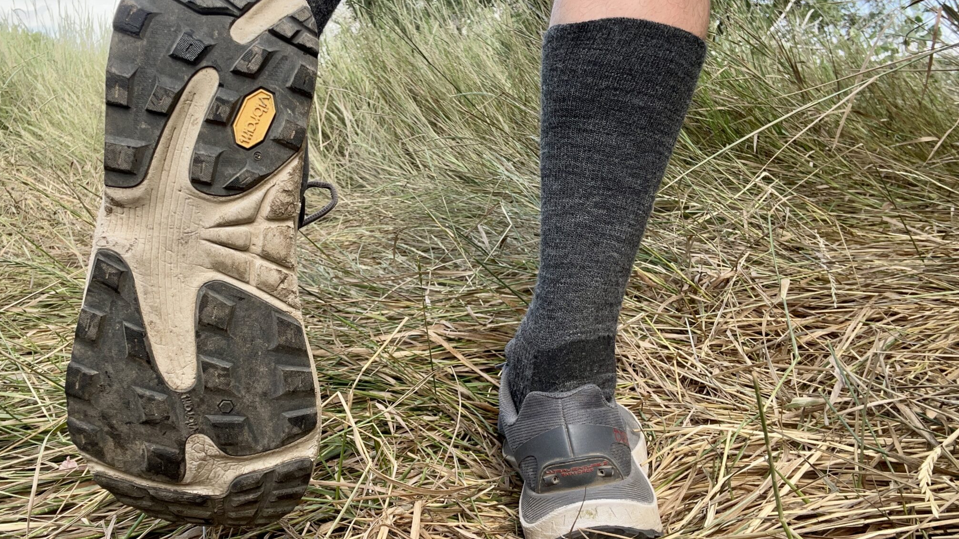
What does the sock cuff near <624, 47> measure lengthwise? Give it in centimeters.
approx. 9.9 centimeters

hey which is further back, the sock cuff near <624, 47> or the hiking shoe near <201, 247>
the sock cuff

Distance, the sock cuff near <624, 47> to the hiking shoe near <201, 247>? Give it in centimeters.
approx. 28.0 centimeters

